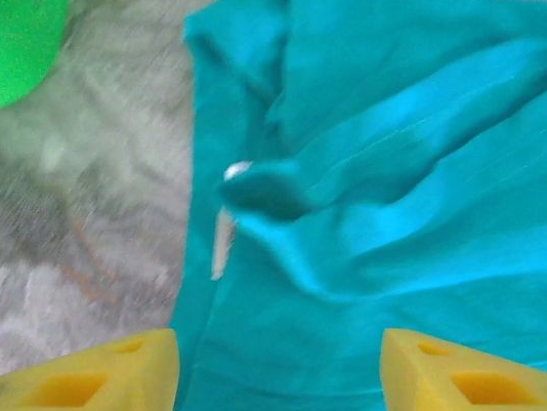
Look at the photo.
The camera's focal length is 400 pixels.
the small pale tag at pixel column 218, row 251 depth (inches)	6.5
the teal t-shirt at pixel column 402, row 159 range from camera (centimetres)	13.4
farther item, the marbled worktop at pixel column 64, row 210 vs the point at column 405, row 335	marbled worktop at pixel column 64, row 210
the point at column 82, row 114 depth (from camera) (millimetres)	175
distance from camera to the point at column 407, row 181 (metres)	0.136
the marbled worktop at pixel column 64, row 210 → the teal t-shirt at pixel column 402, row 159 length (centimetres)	13.8
